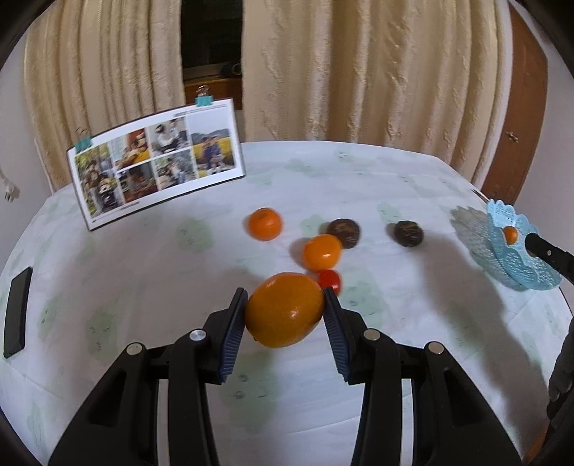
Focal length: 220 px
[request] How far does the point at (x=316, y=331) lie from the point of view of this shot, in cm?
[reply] approx. 17.7 centimetres
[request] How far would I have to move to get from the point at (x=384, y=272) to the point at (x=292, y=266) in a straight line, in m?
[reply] approx. 0.103 metres
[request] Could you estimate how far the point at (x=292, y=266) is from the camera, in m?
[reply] approx. 0.231 metres
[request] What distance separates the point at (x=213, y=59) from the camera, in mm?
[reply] approx. 593 millimetres
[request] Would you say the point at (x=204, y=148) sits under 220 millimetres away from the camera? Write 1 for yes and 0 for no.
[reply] 0
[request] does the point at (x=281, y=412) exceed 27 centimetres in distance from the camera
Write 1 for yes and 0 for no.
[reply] 0
